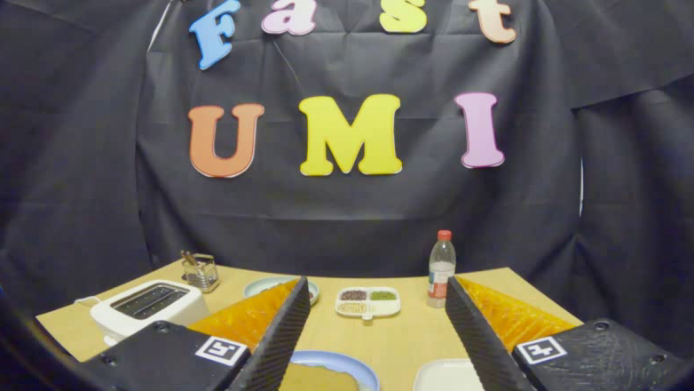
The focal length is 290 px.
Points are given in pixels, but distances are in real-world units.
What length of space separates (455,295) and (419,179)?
0.862 metres

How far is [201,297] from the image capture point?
0.421 m

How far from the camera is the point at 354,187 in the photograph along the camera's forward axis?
98.3 centimetres

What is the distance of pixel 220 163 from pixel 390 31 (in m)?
0.862

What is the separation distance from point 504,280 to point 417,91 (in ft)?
2.577

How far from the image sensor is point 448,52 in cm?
89.7

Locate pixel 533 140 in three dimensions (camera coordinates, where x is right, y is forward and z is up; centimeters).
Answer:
(68.5, 87.5, 21.3)

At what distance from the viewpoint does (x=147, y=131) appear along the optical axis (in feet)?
3.045

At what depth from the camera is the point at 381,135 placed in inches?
37.89

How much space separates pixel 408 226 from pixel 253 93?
79.1 centimetres

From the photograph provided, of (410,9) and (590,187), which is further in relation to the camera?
(410,9)

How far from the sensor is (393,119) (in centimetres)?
95.2

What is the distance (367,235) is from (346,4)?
1.029 m

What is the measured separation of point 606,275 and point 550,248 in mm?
283

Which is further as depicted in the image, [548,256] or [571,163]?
[548,256]

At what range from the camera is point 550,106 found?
822 millimetres

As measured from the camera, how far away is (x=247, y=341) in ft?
0.295

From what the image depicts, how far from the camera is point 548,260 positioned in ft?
2.951

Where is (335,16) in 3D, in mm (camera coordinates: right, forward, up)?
(-75, 914, 792)

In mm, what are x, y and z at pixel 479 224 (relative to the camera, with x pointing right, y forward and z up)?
(476, 964, -134)

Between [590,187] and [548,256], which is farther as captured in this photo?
[548,256]
